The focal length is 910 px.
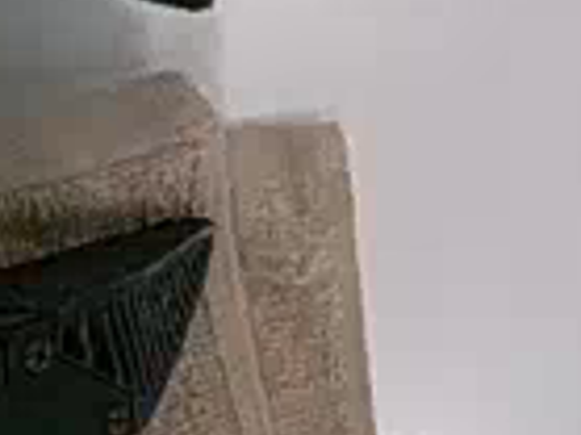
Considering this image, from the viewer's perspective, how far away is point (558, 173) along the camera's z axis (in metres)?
0.296

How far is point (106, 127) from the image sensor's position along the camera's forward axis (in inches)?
8.43

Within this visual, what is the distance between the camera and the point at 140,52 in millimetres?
218

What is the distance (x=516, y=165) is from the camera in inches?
11.21

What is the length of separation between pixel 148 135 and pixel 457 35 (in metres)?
0.102

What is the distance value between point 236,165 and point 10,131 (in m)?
0.050

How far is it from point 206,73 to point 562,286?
14.5cm

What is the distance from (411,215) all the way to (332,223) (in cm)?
3.7

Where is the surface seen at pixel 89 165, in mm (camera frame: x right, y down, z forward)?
(-41, -12, 211)

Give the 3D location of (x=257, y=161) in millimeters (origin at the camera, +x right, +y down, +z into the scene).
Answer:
(-7, -14, 230)

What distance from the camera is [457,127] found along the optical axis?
27.1 cm

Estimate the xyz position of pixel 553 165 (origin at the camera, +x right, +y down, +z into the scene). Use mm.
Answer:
(87, -17, 295)

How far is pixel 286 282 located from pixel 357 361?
0.027 meters

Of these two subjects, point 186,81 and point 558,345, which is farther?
point 558,345

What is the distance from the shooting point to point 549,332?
0.976 feet

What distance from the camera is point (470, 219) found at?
276 millimetres

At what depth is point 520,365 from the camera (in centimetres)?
29.0

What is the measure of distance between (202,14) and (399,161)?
0.230ft

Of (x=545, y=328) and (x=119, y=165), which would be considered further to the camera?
(x=545, y=328)

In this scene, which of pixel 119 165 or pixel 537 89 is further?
pixel 537 89

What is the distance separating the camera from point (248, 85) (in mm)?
233
